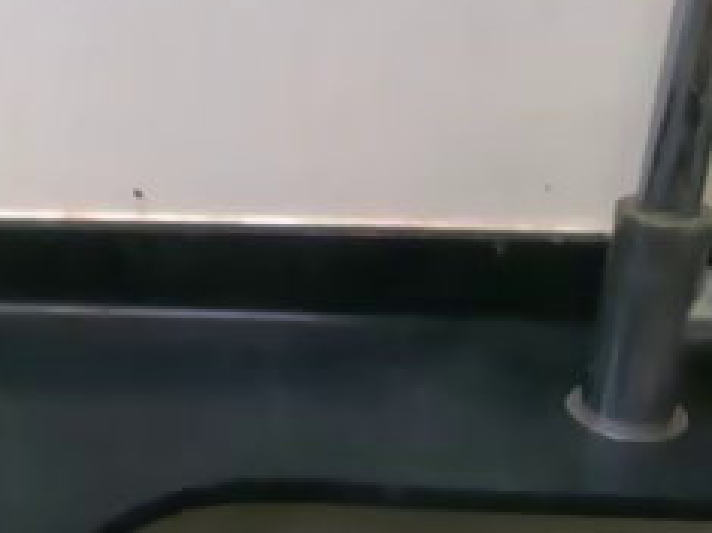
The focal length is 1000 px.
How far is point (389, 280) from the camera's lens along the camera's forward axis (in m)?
0.49

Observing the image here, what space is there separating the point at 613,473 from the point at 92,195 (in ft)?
0.89

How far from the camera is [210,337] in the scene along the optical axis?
47.4cm

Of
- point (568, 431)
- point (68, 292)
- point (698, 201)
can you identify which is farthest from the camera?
point (68, 292)

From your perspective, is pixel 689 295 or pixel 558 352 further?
pixel 558 352

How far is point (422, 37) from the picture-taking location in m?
0.46

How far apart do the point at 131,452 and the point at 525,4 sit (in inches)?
10.24

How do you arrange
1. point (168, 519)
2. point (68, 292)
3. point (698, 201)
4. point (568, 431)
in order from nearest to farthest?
point (168, 519) → point (698, 201) → point (568, 431) → point (68, 292)

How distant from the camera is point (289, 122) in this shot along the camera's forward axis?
0.47m

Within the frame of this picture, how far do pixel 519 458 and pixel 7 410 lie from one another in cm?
21.3

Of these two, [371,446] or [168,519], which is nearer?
[168,519]

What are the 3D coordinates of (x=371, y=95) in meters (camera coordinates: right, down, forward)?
(0.005, -0.079, 0.471)

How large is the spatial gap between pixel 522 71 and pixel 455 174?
0.182 feet

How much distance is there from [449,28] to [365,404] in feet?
0.57

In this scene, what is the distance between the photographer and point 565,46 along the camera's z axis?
0.47 metres

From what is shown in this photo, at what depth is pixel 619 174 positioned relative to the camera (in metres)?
0.49

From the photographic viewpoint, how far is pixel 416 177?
1.601 ft

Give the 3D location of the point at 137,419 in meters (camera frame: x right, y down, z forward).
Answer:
(-0.092, 0.064, 0.408)

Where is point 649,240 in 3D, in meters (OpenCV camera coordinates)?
(0.108, -0.009, 0.389)

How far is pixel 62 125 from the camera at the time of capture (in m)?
0.47

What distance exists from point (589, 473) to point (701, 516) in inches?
1.67

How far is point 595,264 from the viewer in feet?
1.62
